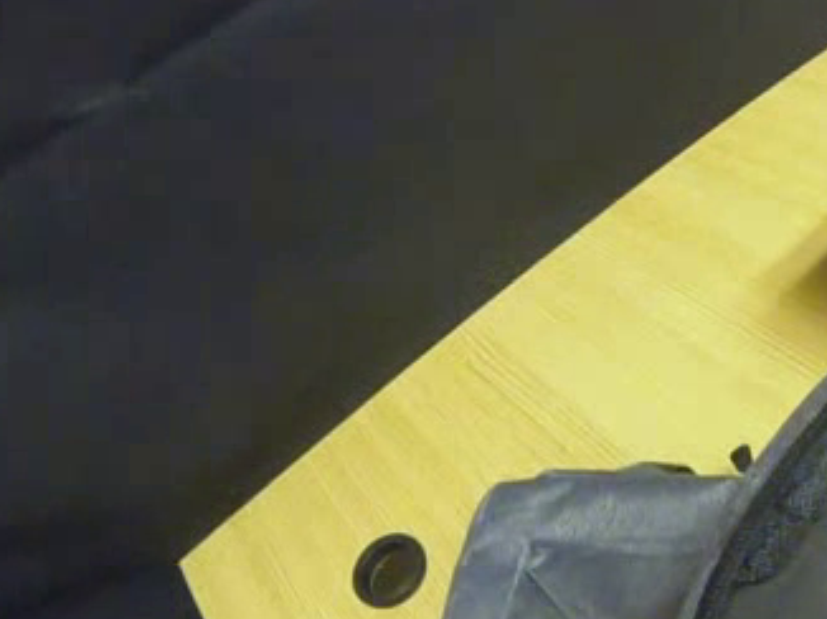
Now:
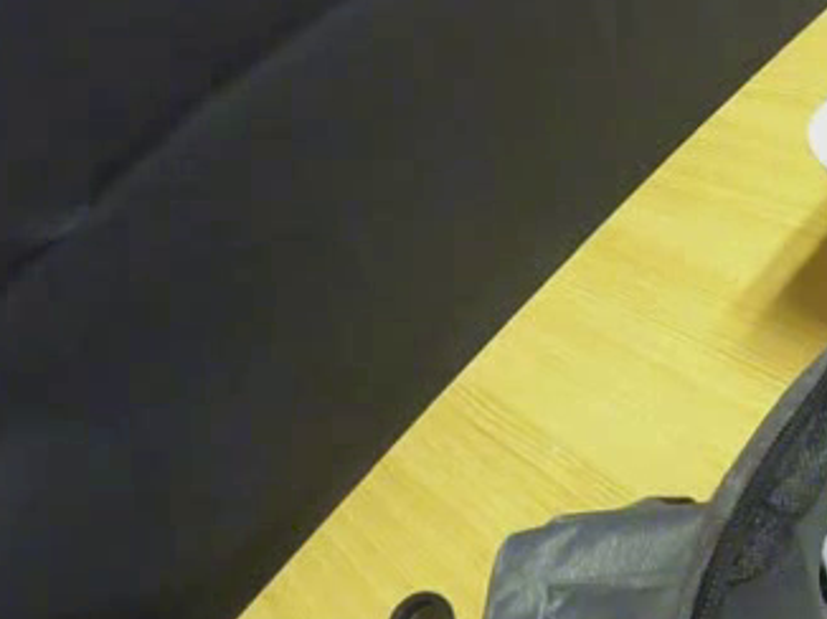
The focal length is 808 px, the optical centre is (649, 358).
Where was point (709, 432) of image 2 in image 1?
[715, 405]
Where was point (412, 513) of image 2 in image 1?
[398, 453]
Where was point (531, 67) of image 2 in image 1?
[589, 18]
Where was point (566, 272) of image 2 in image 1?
[591, 232]
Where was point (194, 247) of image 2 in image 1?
[222, 146]
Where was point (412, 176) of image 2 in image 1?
[453, 109]
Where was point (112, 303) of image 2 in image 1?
[129, 191]
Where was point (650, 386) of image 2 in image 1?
[662, 353]
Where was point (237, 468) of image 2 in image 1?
[226, 384]
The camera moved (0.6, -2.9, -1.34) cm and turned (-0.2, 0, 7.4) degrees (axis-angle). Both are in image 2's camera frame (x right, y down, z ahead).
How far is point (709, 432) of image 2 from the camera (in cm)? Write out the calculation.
Same point in image 1: (715, 405)
Lens distortion: too large to triangulate
Estimated depth ≈ 51.8 cm
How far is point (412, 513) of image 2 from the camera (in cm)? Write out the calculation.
Same point in image 1: (398, 453)
Lens distortion: too large to triangulate
Estimated depth ≈ 54.8 cm
